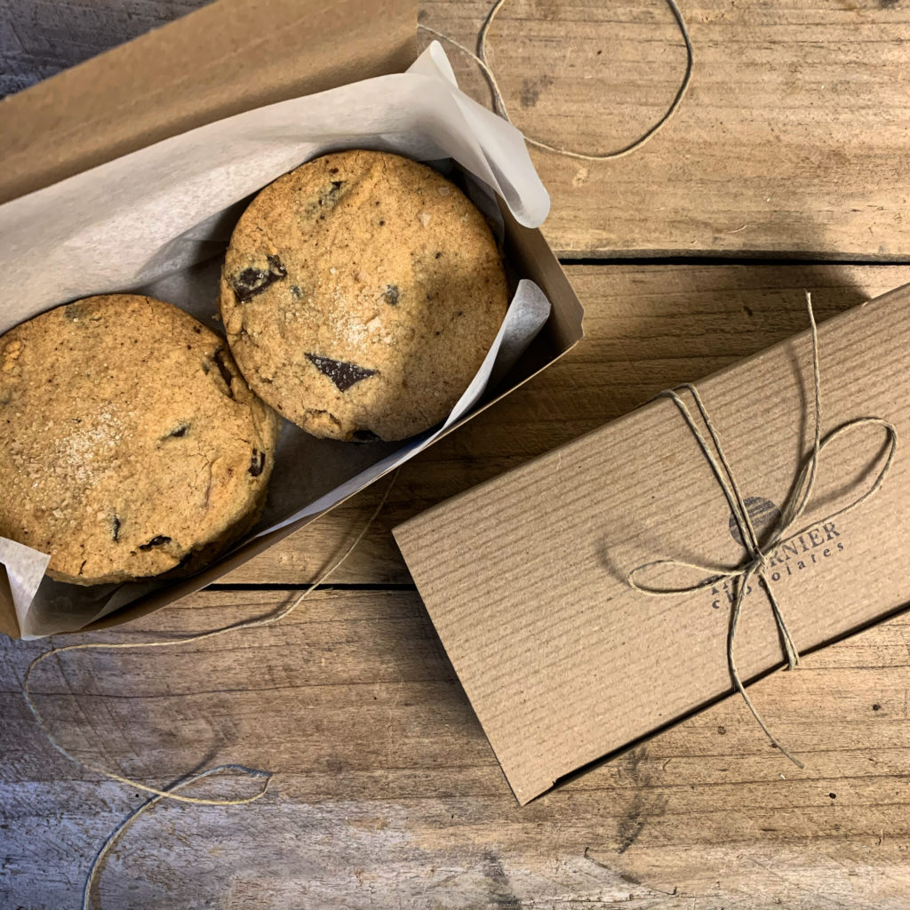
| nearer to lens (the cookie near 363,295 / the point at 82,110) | the point at 82,110 |
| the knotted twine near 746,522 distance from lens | 24.6 cm |
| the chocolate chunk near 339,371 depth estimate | 25.2 cm |
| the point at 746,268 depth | 28.4 cm |
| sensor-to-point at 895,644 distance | 29.2 cm |
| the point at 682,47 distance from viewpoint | 28.2 cm |
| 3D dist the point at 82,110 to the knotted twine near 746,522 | 17.8 cm |
